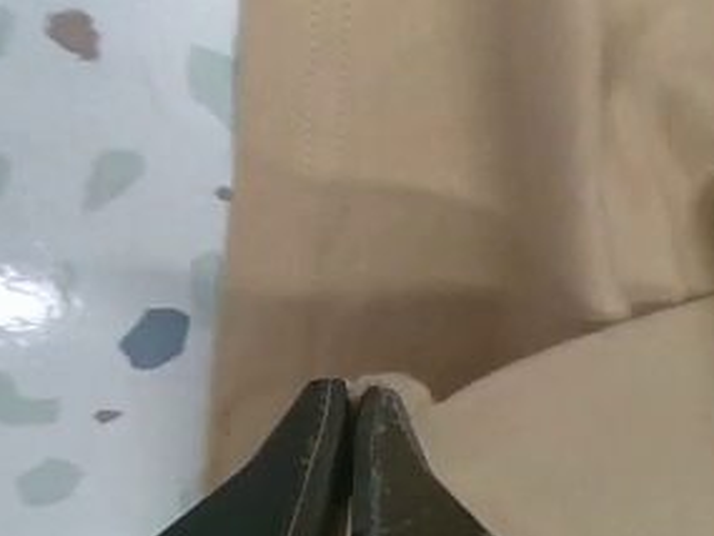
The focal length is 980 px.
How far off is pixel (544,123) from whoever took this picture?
Maybe 20.8 centimetres.
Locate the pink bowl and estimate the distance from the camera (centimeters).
There isn't a pink bowl in this view.
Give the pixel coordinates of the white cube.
This photo doesn't show any white cube.
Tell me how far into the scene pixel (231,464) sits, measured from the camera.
Roughly 22.1 centimetres.
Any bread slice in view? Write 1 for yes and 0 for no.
0
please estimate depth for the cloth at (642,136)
Looks like 21.7 centimetres.
